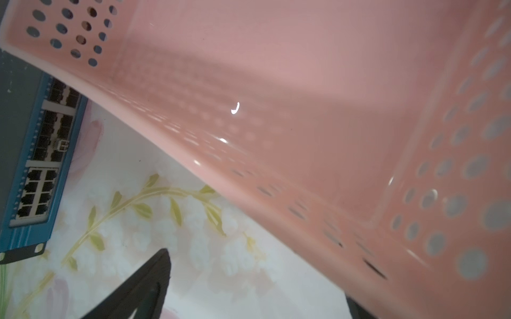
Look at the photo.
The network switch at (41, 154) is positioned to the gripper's left.
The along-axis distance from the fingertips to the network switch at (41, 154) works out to 13 centimeters.
